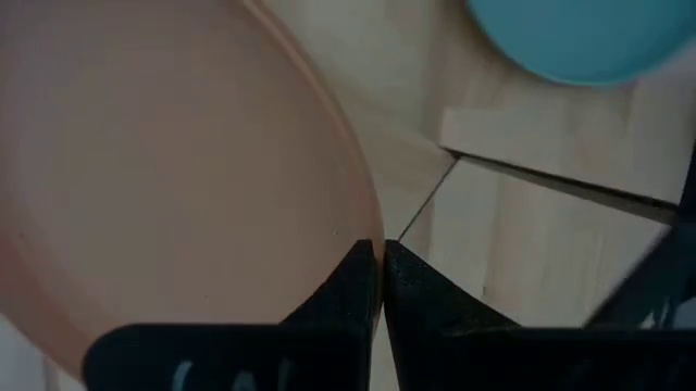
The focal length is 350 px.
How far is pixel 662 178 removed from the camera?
264 mm

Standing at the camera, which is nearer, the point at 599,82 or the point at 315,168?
the point at 315,168

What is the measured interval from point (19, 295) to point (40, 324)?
16 mm

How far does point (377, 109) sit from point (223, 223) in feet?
0.447

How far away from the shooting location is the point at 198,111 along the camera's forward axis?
0.123 metres

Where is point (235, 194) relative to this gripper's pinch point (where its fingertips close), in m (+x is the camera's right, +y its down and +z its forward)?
(-0.052, -0.021, 0.019)

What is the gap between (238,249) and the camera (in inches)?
5.31

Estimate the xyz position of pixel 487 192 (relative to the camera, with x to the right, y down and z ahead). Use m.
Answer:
(0.098, -0.004, 0.253)

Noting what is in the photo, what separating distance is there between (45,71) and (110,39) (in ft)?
0.102

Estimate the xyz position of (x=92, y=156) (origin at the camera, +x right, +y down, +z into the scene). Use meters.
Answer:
(-0.101, -0.017, 0.137)

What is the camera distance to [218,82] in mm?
117

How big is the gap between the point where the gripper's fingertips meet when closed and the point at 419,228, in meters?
0.149

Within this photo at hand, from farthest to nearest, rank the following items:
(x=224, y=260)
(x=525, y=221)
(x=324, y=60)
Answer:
1. (x=525, y=221)
2. (x=324, y=60)
3. (x=224, y=260)

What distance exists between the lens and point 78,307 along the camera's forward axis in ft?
0.520

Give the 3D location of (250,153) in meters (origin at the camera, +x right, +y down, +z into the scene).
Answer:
(-0.035, -0.016, 0.123)

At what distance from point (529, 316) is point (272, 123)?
0.264 m

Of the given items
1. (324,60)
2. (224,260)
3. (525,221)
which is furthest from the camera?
(525,221)

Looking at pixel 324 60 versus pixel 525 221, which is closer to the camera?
pixel 324 60

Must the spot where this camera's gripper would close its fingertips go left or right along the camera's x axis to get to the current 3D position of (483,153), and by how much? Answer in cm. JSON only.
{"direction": "right", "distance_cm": 8.3}

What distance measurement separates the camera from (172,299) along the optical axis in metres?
0.148

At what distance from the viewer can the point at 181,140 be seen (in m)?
0.127

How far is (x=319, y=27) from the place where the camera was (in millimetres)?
217

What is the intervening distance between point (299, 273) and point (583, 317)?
0.271m

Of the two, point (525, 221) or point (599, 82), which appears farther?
point (525, 221)

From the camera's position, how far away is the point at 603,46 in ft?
0.773

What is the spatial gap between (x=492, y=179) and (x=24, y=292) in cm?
27.0

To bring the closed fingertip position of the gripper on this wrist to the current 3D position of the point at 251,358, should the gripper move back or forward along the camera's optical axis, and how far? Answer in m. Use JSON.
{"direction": "back", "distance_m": 0.075}
